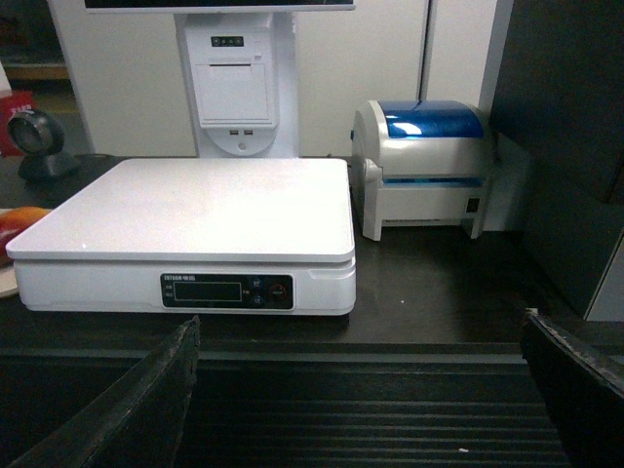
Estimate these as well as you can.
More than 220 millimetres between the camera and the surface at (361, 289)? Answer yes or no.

Yes

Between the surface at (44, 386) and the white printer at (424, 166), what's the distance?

That's roughly 510 millimetres.

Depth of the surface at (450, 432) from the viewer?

It's roughly 454 millimetres from the lens.

